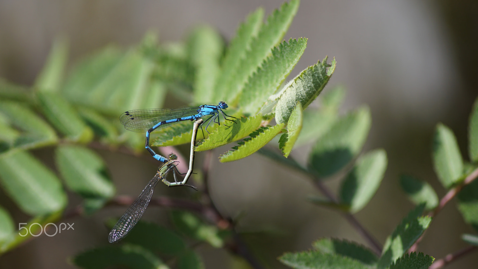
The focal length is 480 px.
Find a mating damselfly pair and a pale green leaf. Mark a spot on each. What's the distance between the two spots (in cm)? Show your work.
Mating damselfly pair: pixel (170, 163), depth ≈ 13.4 cm
Pale green leaf: pixel (205, 61), depth ≈ 13.7 cm
Difference in the image plane ≈ 3.0 cm
Depth difference = 13.7 - 13.4 = 0.3 cm
Distance = sqrt(difference in the image plane^2 + depth difference^2) = sqrt(3.0^2 + 0.3^2) = 3.0 cm
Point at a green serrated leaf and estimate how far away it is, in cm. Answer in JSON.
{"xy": [118, 258], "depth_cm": 12.8}
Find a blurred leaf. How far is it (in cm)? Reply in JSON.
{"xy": [239, 47], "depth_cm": 12.0}
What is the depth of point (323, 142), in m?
0.14
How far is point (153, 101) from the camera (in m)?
0.15
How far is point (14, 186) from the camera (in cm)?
13.9
